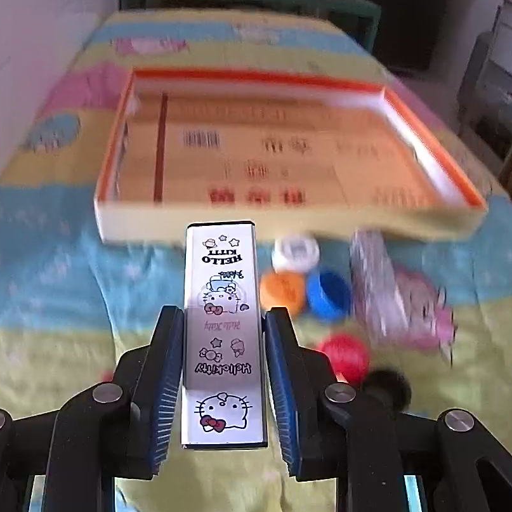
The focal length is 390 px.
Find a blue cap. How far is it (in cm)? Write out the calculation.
Pixel: (328, 292)
Edge pixels: (328, 269), (328, 323)
Span in pixels = 323 - 269 = 54 px
Actual span ≈ 3.2 cm
Depth = focal length * actual span / span in pixels = 390 * 3.2 / 54 = 23.1 cm
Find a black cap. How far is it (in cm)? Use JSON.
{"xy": [389, 387], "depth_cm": 18.1}
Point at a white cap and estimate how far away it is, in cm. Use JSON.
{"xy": [296, 253], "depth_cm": 24.5}
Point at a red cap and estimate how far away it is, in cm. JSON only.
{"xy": [342, 353], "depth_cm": 19.3}
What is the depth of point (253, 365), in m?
0.112
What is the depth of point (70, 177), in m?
0.294
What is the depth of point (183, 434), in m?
0.099
